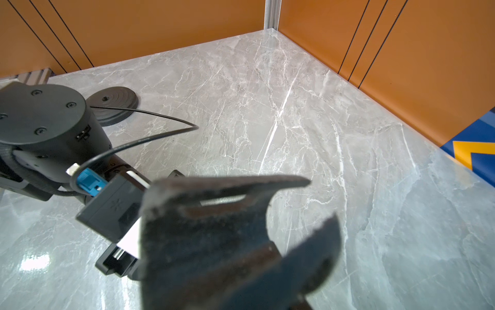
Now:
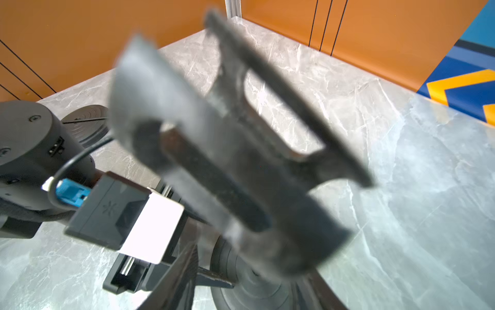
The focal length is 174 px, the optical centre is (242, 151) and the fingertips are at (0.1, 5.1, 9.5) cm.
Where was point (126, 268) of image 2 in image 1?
[118, 253]
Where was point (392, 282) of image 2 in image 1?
out of view
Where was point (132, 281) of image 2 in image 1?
[121, 265]
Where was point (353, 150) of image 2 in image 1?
[358, 192]
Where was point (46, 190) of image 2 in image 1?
[69, 175]
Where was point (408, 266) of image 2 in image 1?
out of view
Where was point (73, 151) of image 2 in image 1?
[94, 138]
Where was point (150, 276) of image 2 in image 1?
[137, 267]
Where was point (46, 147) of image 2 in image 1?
[75, 133]
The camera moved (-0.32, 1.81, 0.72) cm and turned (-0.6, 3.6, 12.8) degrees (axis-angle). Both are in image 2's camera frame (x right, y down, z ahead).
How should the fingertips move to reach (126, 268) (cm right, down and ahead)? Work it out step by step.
In image 1: (118, 253)
Lens distortion: small, but non-square pixels can throw off triangulation
Estimated depth ≈ 14.4 cm
Right of the camera ≈ -9.6 cm
Down from the camera ≈ 9.0 cm
From the fingertips = (right, down, depth) - fingertips = (-9.6, 9.0, 14.4) - (0.1, 5.1, 9.5) = (-9.7, 3.9, 4.9) cm
If I closed now, would that point be between the fingertips? no
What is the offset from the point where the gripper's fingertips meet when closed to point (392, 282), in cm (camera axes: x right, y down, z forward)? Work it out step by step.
In image 1: out of view, so can't triangulate
Estimated depth ≈ 18.1 cm
Right of the camera ≈ 15.7 cm
Down from the camera ≈ 12.8 cm
From the fingertips = (right, down, depth) - fingertips = (15.7, 12.8, 18.1) - (0.1, 5.1, 9.5) = (15.6, 7.7, 8.6) cm
If I closed now, would that point be between the fingertips? no
